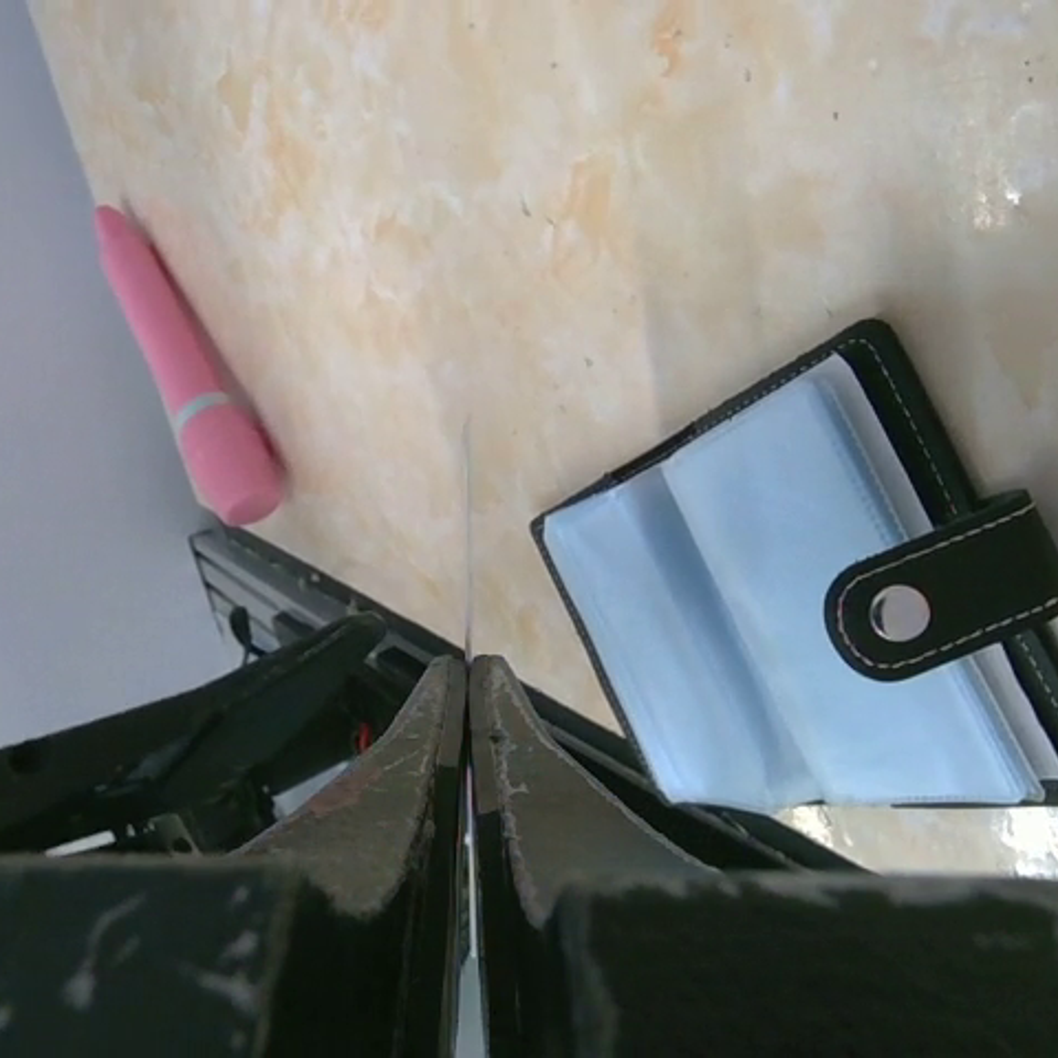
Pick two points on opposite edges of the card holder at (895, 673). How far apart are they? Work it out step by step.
True size: about 10.1 cm
Edge pixels: (712, 412), (935, 802)
Apparent size = sqrt((935 - 712)^2 + (802 - 412)^2) = 449 px
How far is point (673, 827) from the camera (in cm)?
32.9
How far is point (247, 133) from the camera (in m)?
0.408
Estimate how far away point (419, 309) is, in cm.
33.8
